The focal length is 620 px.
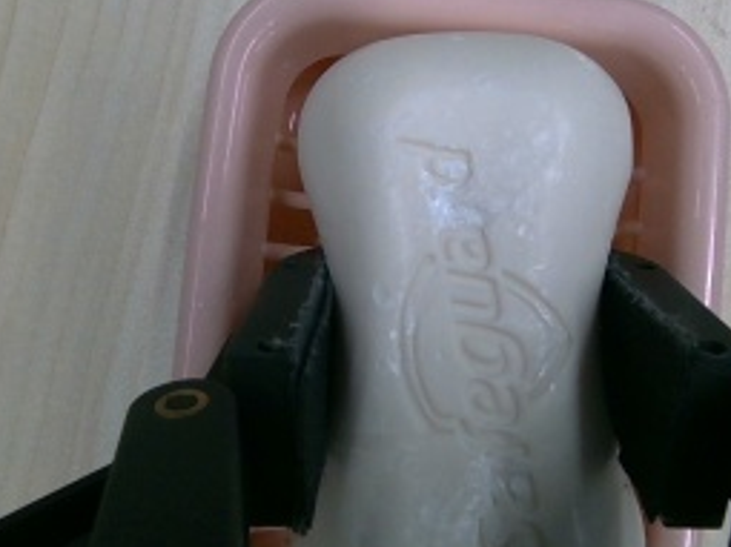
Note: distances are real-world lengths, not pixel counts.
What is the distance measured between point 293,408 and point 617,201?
0.162ft

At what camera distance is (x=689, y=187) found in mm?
97

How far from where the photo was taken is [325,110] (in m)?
0.084

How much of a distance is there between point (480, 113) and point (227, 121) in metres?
0.045

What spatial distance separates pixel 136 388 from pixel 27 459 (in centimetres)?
2.7

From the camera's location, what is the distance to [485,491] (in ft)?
0.226

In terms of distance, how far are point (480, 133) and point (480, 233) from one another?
0.013m

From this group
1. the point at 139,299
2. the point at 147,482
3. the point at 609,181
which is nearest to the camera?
the point at 147,482

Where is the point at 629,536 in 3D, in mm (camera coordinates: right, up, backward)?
(33, -33, -75)

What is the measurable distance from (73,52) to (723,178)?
0.427ft

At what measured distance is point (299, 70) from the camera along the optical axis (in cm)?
10.9

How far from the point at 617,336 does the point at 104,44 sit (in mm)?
119

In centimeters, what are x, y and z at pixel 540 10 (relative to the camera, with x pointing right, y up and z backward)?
(2.8, 4.3, -9.8)

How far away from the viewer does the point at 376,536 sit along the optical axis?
71 mm

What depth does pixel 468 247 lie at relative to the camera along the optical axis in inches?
2.95

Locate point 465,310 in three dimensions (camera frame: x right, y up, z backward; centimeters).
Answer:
(1.2, -0.4, -7.3)

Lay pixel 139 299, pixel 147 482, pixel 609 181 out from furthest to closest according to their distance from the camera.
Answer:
pixel 139 299
pixel 609 181
pixel 147 482

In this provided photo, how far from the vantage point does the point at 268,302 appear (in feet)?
0.265

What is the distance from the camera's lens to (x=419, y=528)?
6.9cm

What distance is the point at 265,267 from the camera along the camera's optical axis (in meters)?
0.104

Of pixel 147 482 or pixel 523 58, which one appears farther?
pixel 523 58

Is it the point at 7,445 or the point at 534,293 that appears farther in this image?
the point at 7,445

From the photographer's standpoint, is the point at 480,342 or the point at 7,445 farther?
the point at 7,445
